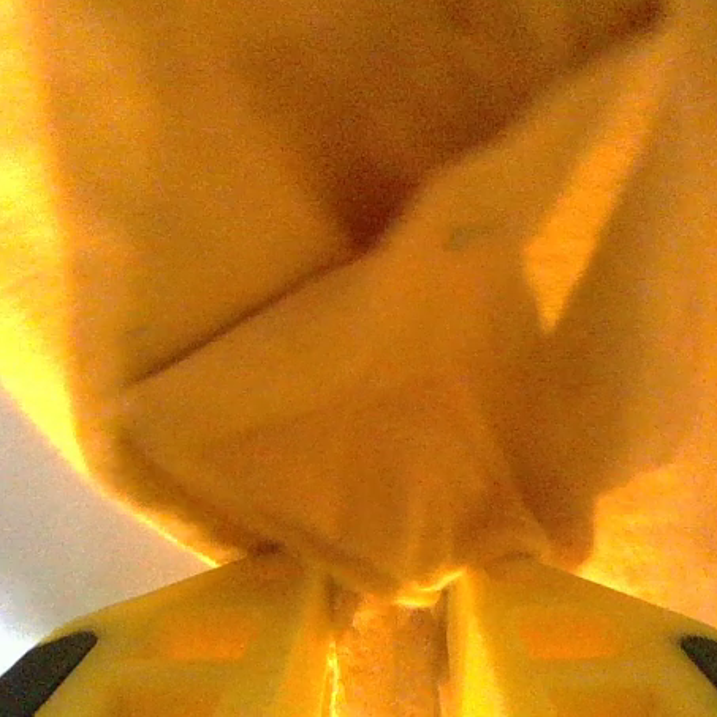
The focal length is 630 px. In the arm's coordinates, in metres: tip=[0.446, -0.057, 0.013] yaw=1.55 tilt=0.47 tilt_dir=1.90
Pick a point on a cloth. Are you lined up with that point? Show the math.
Cloth: at (396, 274)
Going straight down, the gripper lands at: (386, 568)
Error right in the image ≈ 0.003 m
Error up in the image ≈ 0.044 m
Image right, in the arm's axes = (cos(yaw), sin(yaw)) = (cos(1.55), sin(1.55)) = (0.021, 1.000)
Image up, in the arm's axes = (-sin(yaw), cos(yaw)) = (-1.000, 0.021)
Move = error right * image right + error up * image up = 0.003 * (0.021, 1.000) + 0.044 * (-1.000, 0.021) = (-0.044, 0.004) m
Target = tip + move = (0.446, -0.057) + (-0.044, 0.004) = (0.402, -0.053) m
Length of the move = sqrt((-0.044)^2 + 0.004^2) = 0.044 m
Lined up (within 0.02 m)? 0.044 >= 0.02, so no
